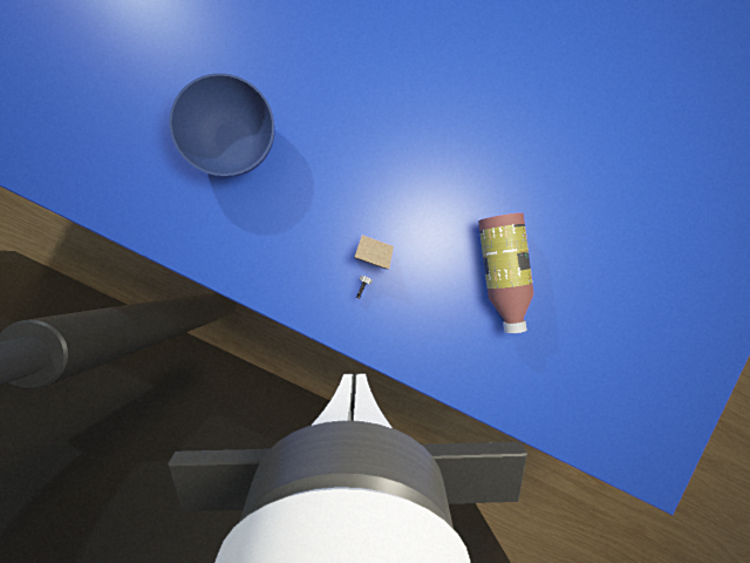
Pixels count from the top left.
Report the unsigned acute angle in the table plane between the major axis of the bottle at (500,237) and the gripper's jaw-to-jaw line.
About 83 degrees
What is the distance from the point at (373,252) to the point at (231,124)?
About 26.1 centimetres
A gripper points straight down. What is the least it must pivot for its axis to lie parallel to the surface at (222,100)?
About 38 degrees
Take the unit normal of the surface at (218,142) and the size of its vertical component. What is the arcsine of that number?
About 87 degrees
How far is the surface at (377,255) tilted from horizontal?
About 46 degrees
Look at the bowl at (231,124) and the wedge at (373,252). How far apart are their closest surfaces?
About 16.2 centimetres
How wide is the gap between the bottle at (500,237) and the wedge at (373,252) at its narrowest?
About 12.3 centimetres
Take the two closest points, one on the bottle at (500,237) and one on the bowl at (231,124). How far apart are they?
About 29.3 centimetres
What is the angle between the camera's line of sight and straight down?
About 6 degrees
